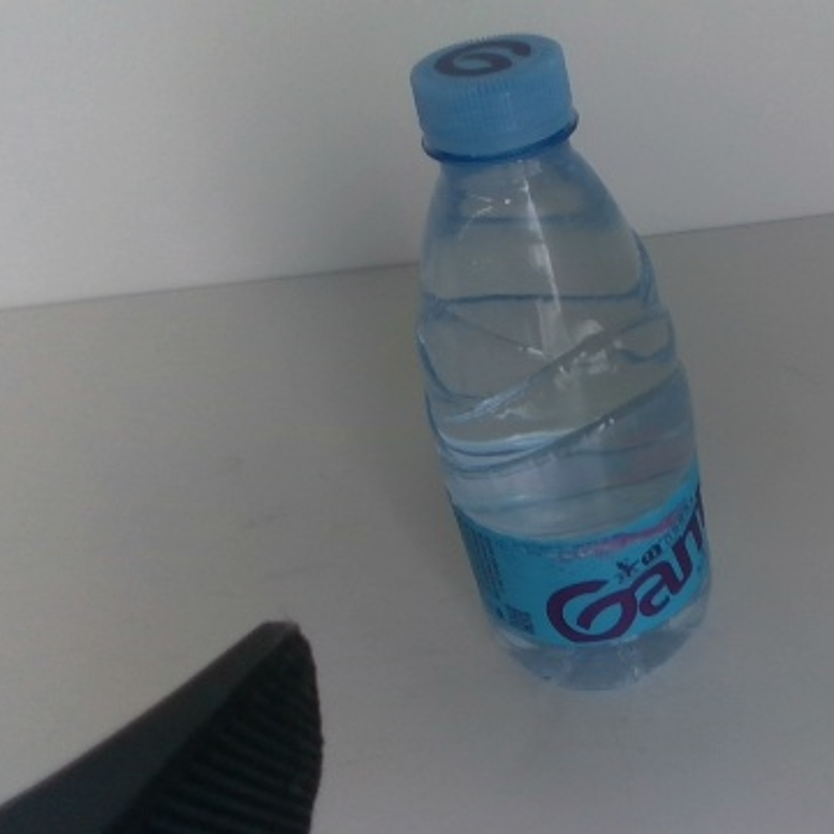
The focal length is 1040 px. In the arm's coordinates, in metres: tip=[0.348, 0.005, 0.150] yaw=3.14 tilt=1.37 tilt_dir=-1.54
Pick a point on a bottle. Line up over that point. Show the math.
Bottle: at (561, 394)
Where the gripper would land: below the picture
Error right in the picture ≈ -0.015 m
Error up in the picture ≈ 0.124 m
Picture right, in the arm's axes = (cos(yaw), sin(yaw)) = (cos(3.14), sin(3.14)) = (-1.000, 0.002)
Picture up, in the arm's axes = (-sin(yaw), cos(yaw)) = (-0.002, -1.000)
Move = error right × picture right + error up × picture up = -0.015 × (-1.000, 0.002) + 0.124 × (-0.002, -1.000) = (0.015, -0.124) m
Target = tip + move = (0.348, 0.005) + (0.015, -0.124) = (0.363, -0.119) m
Length of the move = √(0.015² + (-0.124)²) = 0.125 m
Already lined up (within 0.02 m)? 0.125 ≥ 0.02, so no
